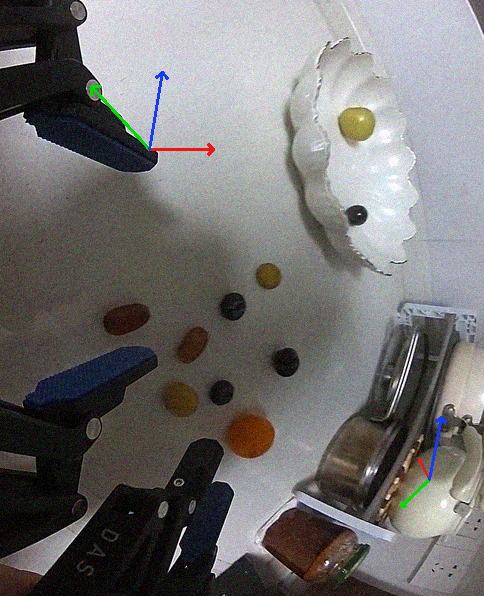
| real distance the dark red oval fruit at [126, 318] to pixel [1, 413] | 14.0 centimetres. |
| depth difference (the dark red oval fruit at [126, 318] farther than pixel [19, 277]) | 4.0 centimetres. |
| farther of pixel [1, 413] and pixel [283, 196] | Pixel [283, 196]. |
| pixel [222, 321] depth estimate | 25.1 centimetres. |
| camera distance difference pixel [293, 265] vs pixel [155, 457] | 8.3 centimetres. |
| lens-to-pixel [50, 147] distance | 13.9 centimetres. |
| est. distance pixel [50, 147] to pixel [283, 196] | 21.4 centimetres. |
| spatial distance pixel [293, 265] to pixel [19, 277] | 24.7 centimetres. |
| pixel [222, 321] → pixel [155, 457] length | 13.2 centimetres. |
